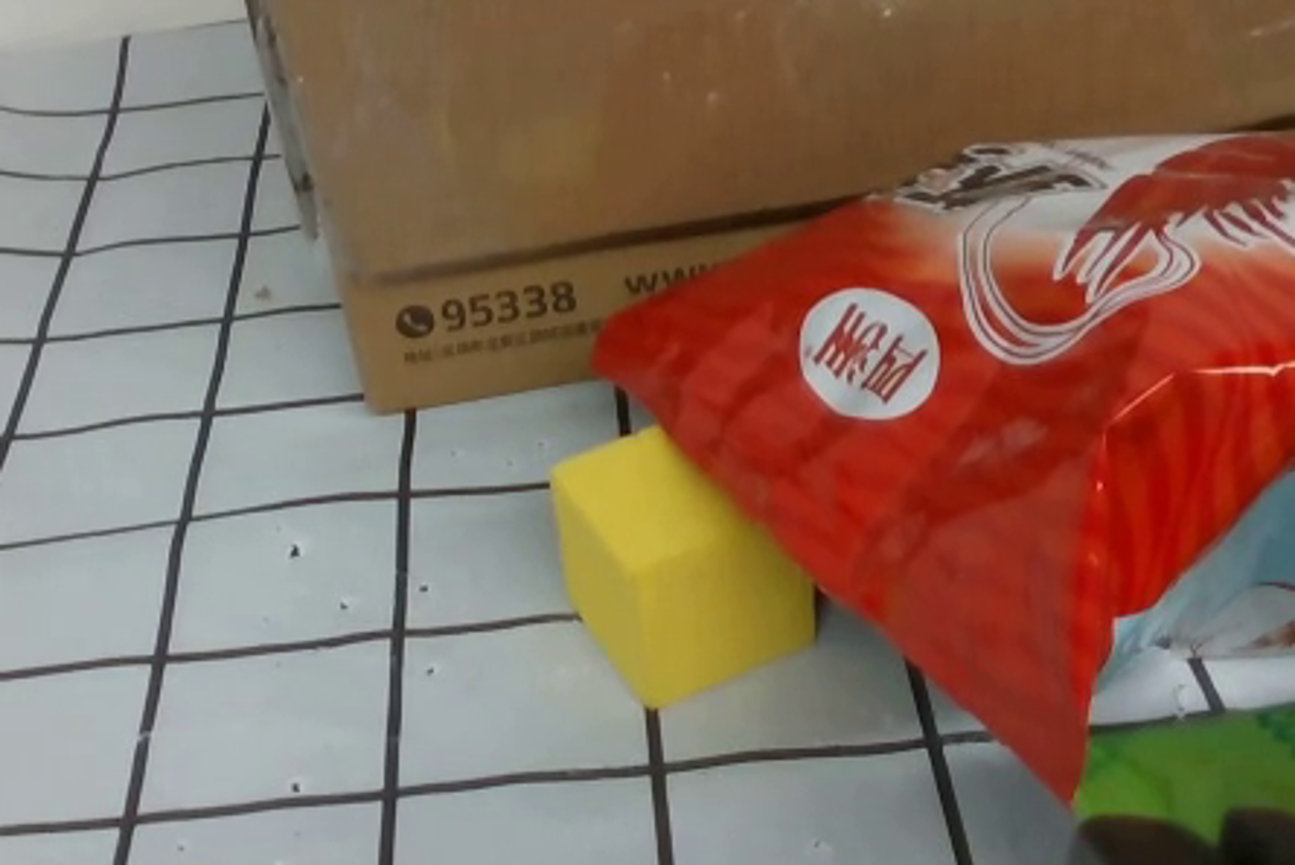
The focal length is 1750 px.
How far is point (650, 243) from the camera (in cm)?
37.6
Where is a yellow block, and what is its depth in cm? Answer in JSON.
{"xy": [676, 566], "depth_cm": 30.7}
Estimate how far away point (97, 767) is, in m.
0.344
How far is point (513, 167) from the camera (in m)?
0.360
